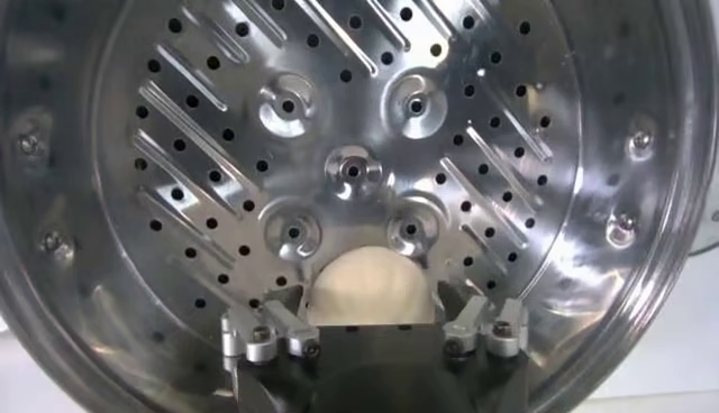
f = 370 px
the spot at pixel (73, 21) camera depth: 16.1 centimetres
distance from camera to the spot at pixel (70, 146): 17.6 centimetres
deeper object, the perforated floor located at (225, 136) vs the spot at pixel (406, 372): the perforated floor located at (225, 136)
the spot at pixel (109, 110) depth: 19.1 centimetres
distance the spot at pixel (233, 275) to the perforated floor located at (225, 136): 8.4 centimetres
viewer distance to the spot at pixel (233, 275): 22.8 centimetres
lens-to-spot at pixel (106, 233) distance: 19.9 centimetres
